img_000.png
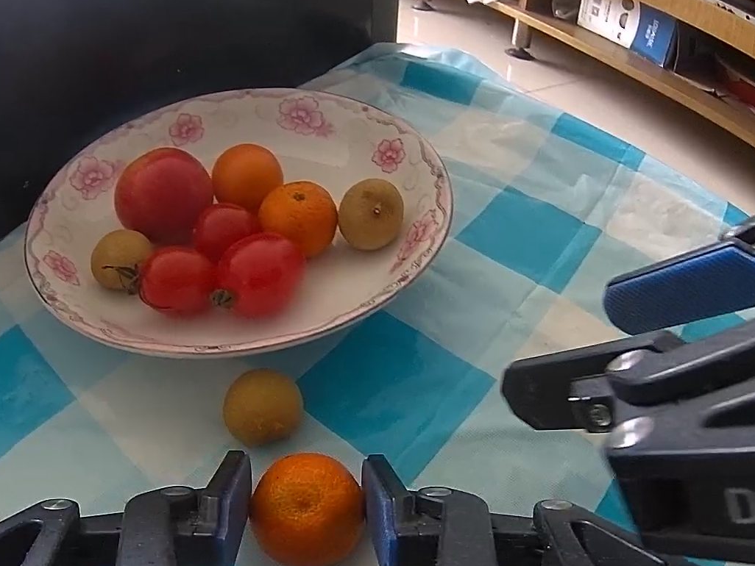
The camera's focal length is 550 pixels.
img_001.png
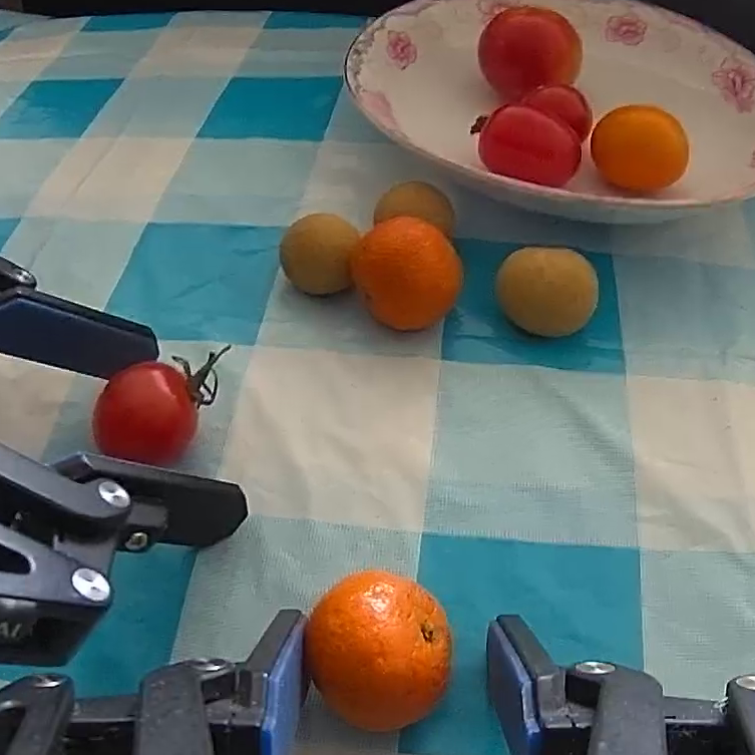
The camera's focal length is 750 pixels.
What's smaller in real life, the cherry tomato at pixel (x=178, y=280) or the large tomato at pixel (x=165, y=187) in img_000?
The cherry tomato.
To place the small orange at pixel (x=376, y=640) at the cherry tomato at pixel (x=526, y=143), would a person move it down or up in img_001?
Up.
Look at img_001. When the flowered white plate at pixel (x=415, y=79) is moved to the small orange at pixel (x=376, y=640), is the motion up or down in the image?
Down.
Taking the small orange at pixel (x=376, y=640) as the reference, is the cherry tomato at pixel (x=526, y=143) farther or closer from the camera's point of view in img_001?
Farther.
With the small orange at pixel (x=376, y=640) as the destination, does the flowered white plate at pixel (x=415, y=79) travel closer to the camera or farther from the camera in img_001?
Closer.
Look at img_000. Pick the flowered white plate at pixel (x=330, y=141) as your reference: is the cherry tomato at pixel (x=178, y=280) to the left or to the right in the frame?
Left.
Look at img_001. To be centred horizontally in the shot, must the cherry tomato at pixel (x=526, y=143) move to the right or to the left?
Left.
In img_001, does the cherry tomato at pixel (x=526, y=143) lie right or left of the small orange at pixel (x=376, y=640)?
Right.
